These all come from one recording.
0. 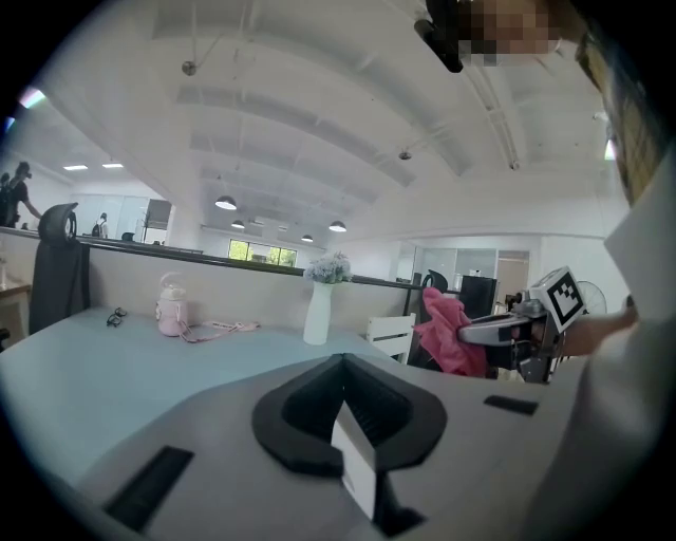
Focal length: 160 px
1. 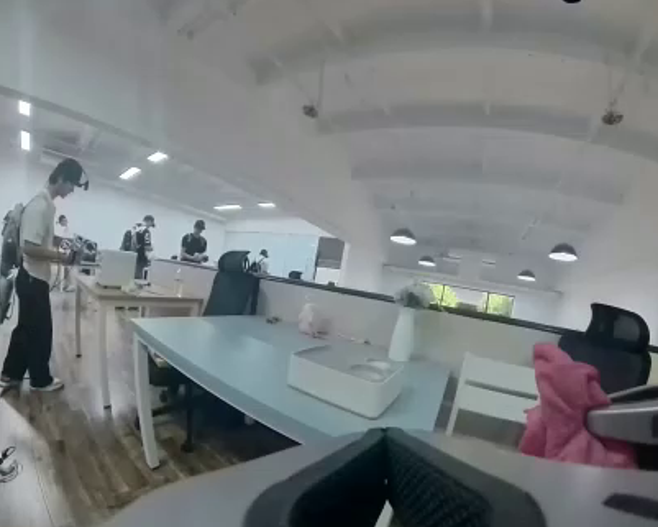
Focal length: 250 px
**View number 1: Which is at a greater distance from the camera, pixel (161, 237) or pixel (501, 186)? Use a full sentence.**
Depth comparison of pixel (161, 237) and pixel (501, 186): the farther is pixel (161, 237).

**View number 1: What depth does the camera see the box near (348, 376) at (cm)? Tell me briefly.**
The box near (348, 376) sits 50 centimeters from the camera.

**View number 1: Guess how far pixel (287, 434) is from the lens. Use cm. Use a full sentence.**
The distance between the camera and pixel (287, 434) comes out to 43 centimeters.

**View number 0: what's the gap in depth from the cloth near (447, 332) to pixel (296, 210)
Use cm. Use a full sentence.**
The distance from the camera to pixel (296, 210) exceeds that to the cloth near (447, 332) by 514 centimeters.

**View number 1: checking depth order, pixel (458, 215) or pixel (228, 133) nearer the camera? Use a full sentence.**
Checking pixel (458, 215) against pixel (228, 133), the one with less depth is pixel (228, 133).

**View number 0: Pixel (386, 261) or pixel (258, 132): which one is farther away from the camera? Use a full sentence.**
In terms of distance to the camera, between pixel (386, 261) and pixel (258, 132) the larger belongs to pixel (386, 261).

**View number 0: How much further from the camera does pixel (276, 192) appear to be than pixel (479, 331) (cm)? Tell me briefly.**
The extra depth of pixel (276, 192) over pixel (479, 331) is 426 centimeters.

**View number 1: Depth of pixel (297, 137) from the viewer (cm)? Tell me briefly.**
The distance between the lens and pixel (297, 137) is 410 centimeters.

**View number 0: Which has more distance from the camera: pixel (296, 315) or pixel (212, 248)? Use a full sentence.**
Of pixel (212, 248) and pixel (296, 315), the one with the larger depth is pixel (212, 248).

